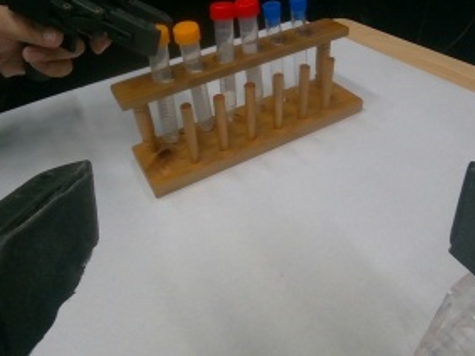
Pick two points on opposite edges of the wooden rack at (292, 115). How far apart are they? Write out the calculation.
True size ≈ 19.5 cm
Edge pixels: (143, 138), (332, 70)
Size in the image = √((332 − 143)² + (138 − 70)²) = 201 px
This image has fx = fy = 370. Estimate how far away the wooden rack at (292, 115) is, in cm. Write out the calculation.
Depth = focal length × true size / size in the image = 370 × 19.5 / 201 = 35.9 cm
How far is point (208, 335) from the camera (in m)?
0.228
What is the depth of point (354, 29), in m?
0.621
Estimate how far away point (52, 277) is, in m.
0.070
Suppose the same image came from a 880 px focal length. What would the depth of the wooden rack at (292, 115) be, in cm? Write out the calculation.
Depth = focal length × true size / size in the image = 880 × 19.5 / 201 = 85.4 cm
